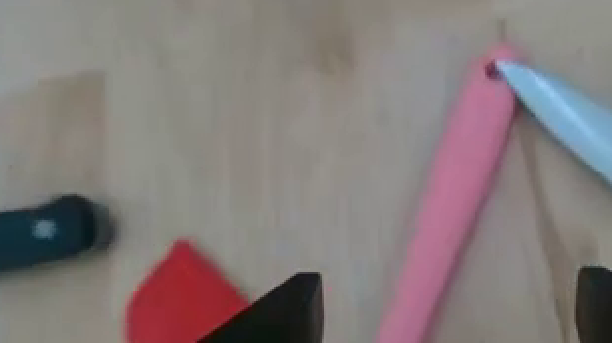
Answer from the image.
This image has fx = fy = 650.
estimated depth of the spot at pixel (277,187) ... 8 inches
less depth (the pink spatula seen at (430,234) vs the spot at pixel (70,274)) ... The pink spatula seen at (430,234)
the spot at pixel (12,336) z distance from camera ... 9 inches
